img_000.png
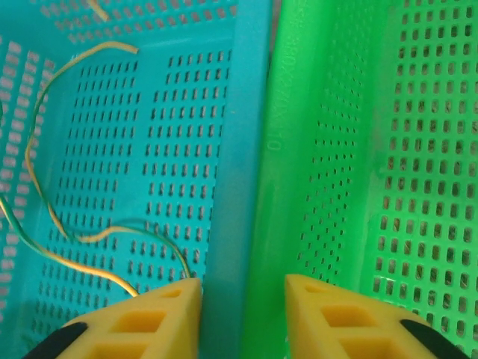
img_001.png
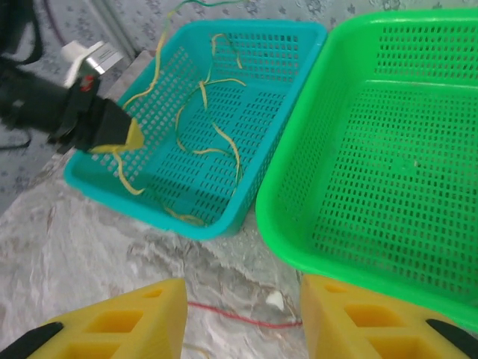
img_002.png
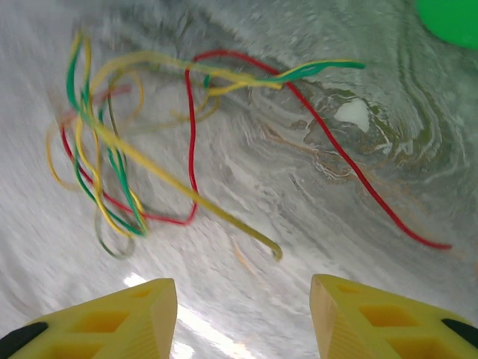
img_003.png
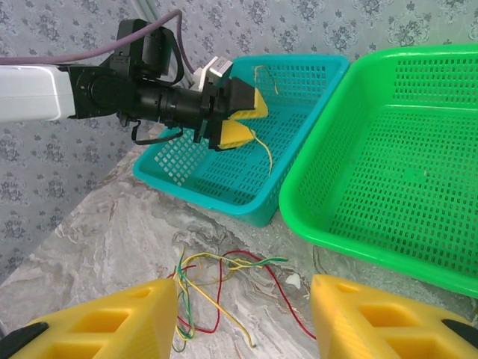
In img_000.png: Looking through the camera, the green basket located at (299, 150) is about 4 inches away.
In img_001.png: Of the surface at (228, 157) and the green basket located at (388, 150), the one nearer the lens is the green basket located at (388, 150).
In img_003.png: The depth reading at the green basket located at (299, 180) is 15 inches.
